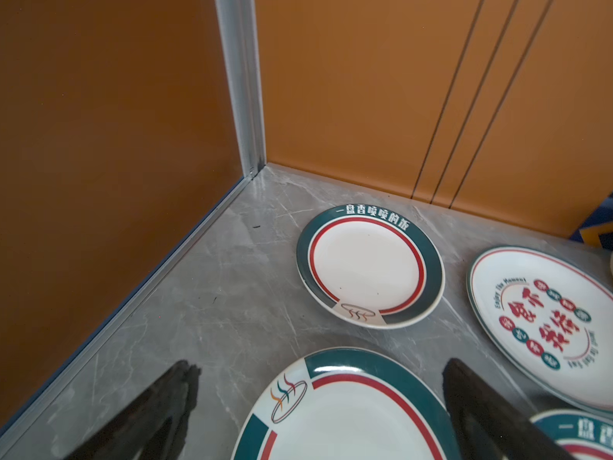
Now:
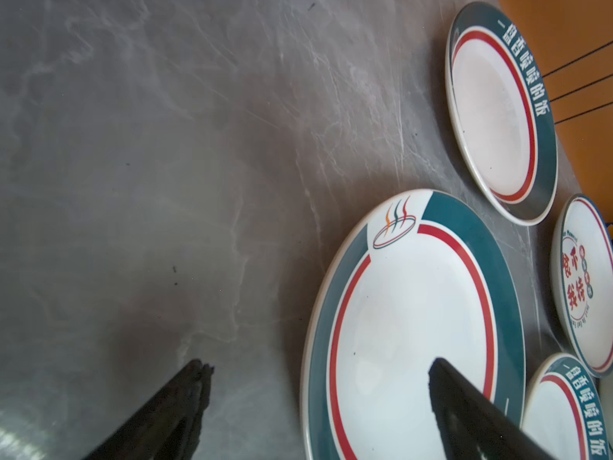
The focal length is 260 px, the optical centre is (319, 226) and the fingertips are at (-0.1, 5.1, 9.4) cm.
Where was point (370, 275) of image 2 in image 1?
[281, 446]
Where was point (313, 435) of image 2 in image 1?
out of view
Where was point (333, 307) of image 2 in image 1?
out of view
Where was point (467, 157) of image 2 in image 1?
[333, 312]
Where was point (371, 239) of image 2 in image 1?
[268, 419]
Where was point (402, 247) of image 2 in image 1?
[305, 408]
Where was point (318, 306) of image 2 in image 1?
out of view
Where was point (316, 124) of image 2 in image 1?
[228, 361]
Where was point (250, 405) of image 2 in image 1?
out of view
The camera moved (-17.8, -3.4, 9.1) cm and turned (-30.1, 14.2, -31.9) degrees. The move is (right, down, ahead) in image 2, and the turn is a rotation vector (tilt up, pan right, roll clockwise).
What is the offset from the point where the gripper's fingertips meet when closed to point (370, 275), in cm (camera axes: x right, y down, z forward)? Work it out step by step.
Match in image 1: (281, 446)
Lens distortion: small
Without the rotation = (281, 446) rotated by (30.1, -14.2, 31.9) degrees = (163, 229)
Disparity in x = 163 − 370 = -207 px
Pixels from centre = 163 − 319 = -156 px
Depth = (focal length × move right − pixels from centre × move ahead) / disparity = (260 × (-17.8) − (-156) × 9.1) / (-207) = (-4628 − (-1419.6)) / (-207) = -3208.4 / (-207) = 15.5 cm
Right of the camera ≈ 3.1 cm
Down from the camera ≈ 2.7 cm
From the fingertips = (right, down, depth) − fingertips = (3.1, 2.7, 15.5) − (-0.1, 5.1, 9.4) = (3.2, -2.4, 6.1) cm
Between the fingers? no
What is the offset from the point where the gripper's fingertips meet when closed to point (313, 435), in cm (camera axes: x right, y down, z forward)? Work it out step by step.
Match in image 1: out of view, so can't triangulate
Estimated depth ≈ 11.0 cm
Right of the camera ≈ -0.2 cm
Down from the camera ≈ 8.3 cm
From the fingertips = (right, down, depth) − fingertips = (-0.2, 8.3, 11.0) − (-0.1, 5.1, 9.4) = (-0.1, 3.2, 1.6) cm
Between the fingers? no
